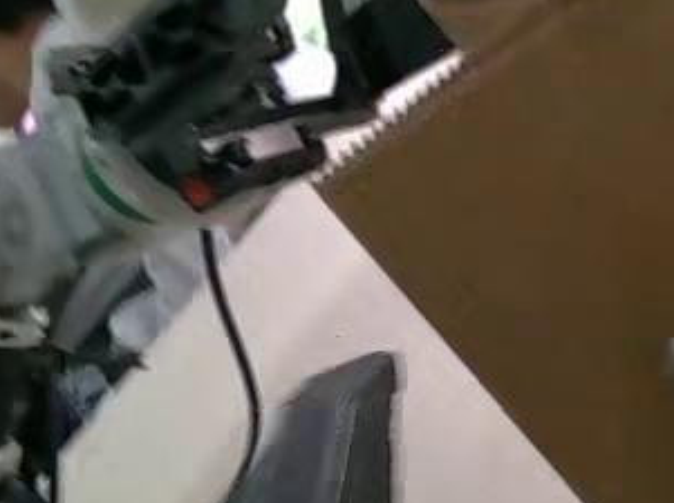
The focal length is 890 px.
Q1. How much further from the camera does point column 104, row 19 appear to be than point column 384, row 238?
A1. approximately 134 millimetres

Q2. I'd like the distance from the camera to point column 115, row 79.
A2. approximately 256 millimetres

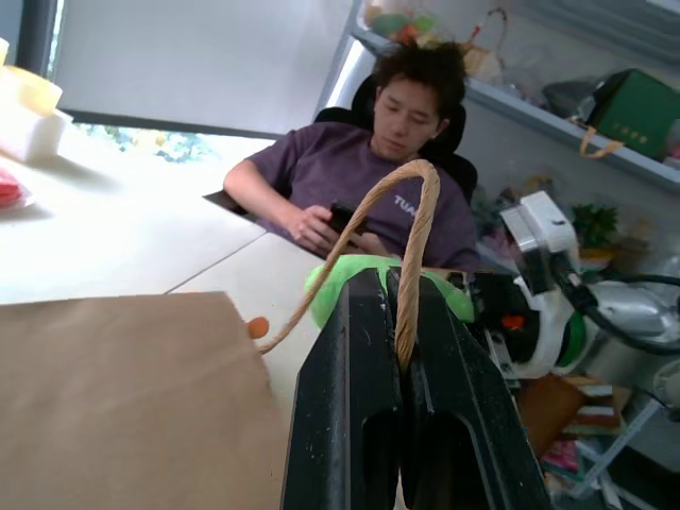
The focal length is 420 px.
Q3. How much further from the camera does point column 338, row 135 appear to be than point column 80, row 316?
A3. approximately 774 millimetres

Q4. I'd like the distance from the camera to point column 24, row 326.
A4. approximately 233 millimetres

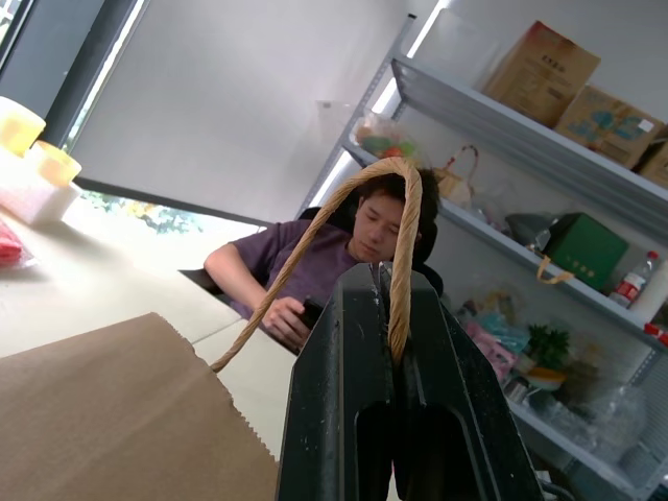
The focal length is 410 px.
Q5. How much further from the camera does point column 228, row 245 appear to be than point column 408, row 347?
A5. approximately 991 millimetres

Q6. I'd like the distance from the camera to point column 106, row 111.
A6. approximately 858 millimetres

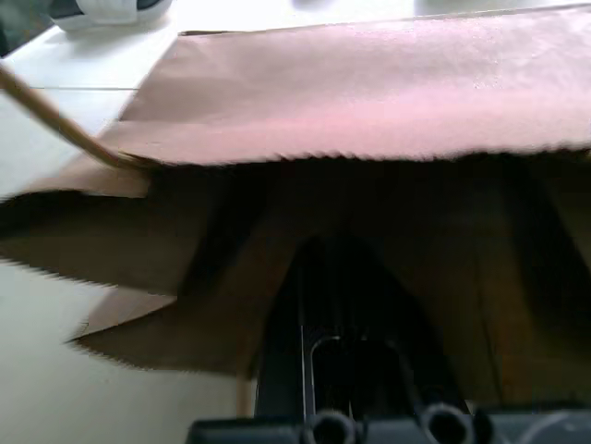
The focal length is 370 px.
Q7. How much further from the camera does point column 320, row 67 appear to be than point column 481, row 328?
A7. approximately 28 millimetres

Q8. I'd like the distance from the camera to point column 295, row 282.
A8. approximately 74 millimetres

